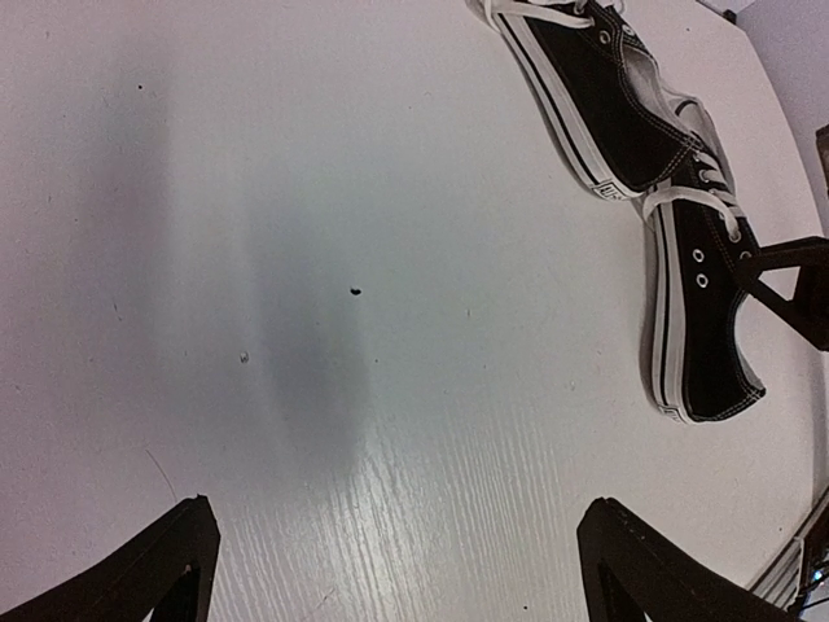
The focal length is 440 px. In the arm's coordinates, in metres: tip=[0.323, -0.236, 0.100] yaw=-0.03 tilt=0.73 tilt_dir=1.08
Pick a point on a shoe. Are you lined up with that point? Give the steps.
Shoe: pixel (591, 71)
Where the gripper would land if lowered vertically: (322, 461)
Gap right in the picture ≈ 0.145 m
Gap up in the picture ≈ 0.219 m
Picture right, in the arm's axes = (cos(yaw), sin(yaw)) = (cos(-0.03), sin(-0.03)) = (1.000, -0.030)
Picture up, in the arm's axes = (-sin(yaw), cos(yaw)) = (0.030, 1.000)
Move = gap right · picture right + gap up · picture up = 0.145 · (1.000, -0.030) + 0.219 · (0.030, 1.000) = (0.152, 0.215) m
Target = tip + move = (0.323, -0.236) + (0.152, 0.215) = (0.475, -0.021) m
Distance to move = √(0.152² + 0.215²) = 0.263 m
Lined up (within 0.02 m)? 0.263 ≥ 0.02, so no
